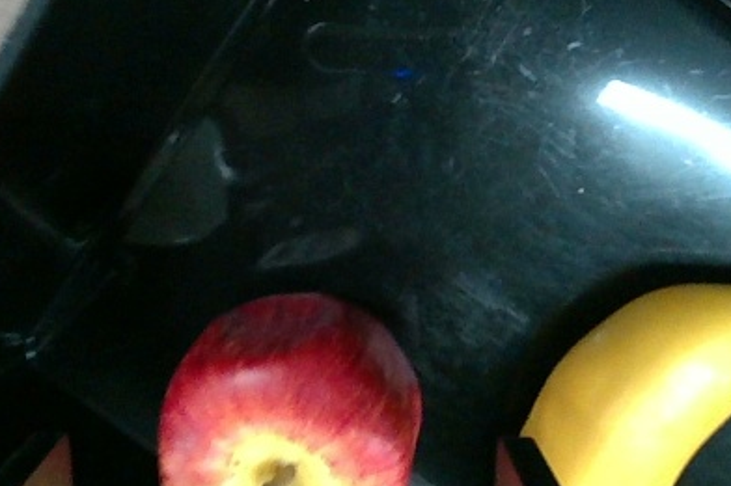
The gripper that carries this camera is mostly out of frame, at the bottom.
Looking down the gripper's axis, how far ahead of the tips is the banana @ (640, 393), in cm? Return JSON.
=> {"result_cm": 2.4}
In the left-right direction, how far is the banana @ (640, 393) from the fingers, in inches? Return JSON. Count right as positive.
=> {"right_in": 3.6}
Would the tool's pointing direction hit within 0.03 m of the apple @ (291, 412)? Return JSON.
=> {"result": true}
